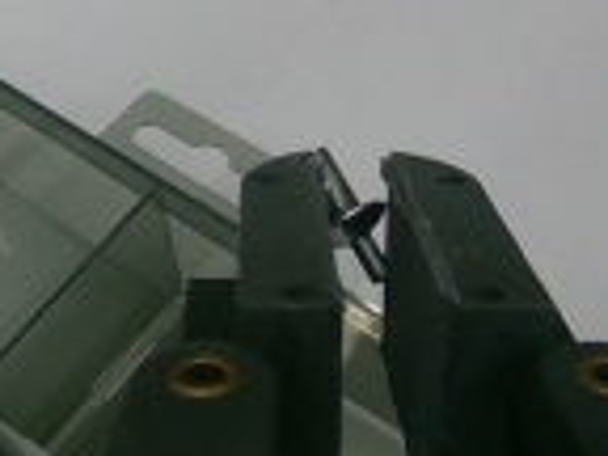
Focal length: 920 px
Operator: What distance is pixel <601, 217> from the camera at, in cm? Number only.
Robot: 20.7
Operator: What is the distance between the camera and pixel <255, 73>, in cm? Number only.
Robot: 23.0
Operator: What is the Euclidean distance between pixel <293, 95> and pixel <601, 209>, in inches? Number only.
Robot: 3.1
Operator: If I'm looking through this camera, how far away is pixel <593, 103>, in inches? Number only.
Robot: 8.8
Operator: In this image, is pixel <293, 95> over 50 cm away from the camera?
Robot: No
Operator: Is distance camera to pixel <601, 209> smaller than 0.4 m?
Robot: Yes
